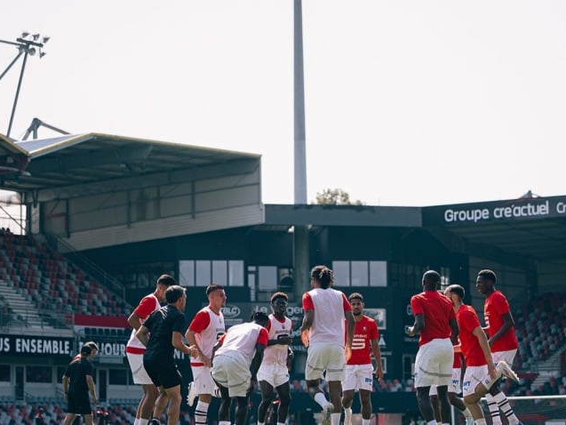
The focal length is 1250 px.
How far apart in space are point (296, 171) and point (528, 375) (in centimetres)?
1448

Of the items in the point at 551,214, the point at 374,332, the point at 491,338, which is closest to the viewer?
the point at 491,338

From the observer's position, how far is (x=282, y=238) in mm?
55949

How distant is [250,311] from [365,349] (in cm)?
3238

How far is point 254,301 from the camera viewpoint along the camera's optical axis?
176ft

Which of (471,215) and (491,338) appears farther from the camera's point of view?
(471,215)

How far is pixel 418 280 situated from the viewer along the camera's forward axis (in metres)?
56.9

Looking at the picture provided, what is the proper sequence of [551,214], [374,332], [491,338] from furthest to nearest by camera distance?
[551,214], [374,332], [491,338]

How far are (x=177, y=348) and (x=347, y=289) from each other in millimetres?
37712

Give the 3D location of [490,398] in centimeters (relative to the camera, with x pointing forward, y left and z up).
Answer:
(1821, -305, -273)

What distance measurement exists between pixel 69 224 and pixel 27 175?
27.5 feet

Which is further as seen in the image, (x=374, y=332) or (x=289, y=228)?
(x=289, y=228)

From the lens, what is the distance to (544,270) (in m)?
63.6

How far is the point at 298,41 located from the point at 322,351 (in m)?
41.7

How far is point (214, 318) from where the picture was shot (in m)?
18.8

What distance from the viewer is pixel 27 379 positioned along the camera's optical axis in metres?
48.3

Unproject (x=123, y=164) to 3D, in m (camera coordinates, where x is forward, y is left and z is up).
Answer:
(51.76, 6.59, 2.01)

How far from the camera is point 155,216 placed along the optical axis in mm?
55685

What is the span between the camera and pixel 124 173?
55.5 meters

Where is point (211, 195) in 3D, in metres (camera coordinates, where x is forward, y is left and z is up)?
(54.48, 3.10, 0.76)

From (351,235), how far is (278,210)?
13.5ft

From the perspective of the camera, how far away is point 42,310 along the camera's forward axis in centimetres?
4932

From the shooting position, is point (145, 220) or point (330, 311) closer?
point (330, 311)
